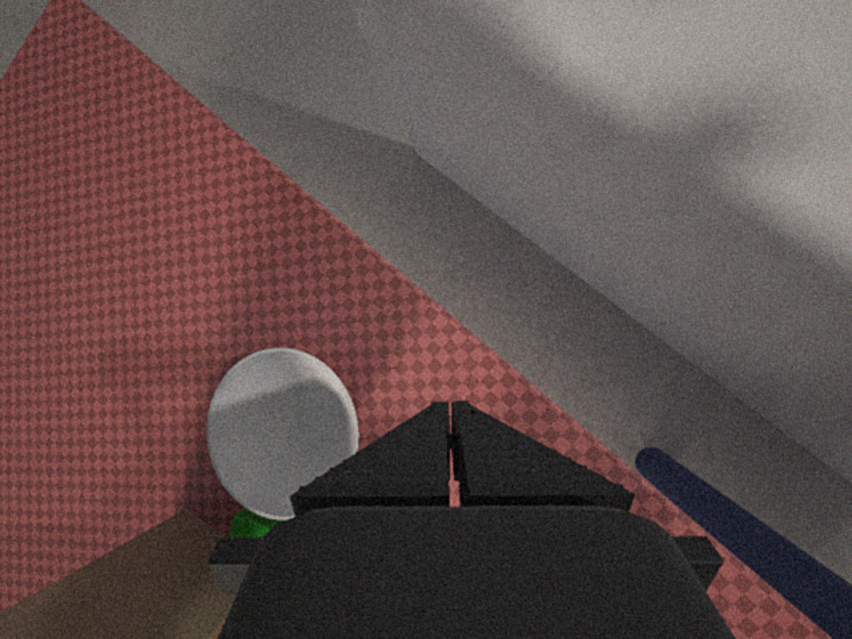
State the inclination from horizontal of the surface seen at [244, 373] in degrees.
62
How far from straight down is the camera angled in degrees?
12
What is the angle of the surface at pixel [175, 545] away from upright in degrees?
0
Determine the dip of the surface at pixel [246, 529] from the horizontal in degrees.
1
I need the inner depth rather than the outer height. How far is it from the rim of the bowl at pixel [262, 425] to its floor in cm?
5.3
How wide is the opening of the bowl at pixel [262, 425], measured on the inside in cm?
10.8
